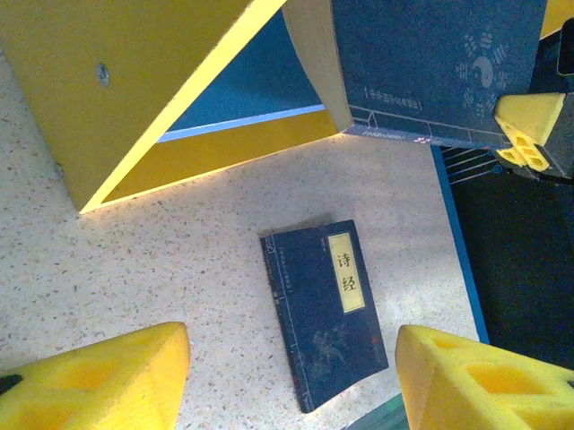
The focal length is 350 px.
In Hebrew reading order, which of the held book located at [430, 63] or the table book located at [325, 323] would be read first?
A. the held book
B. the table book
A

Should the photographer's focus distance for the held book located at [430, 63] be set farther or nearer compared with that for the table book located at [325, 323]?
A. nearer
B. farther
A

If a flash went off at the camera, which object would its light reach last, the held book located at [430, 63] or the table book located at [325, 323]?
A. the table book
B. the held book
A

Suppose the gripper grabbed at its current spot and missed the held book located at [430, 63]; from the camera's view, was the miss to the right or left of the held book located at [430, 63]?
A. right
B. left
B

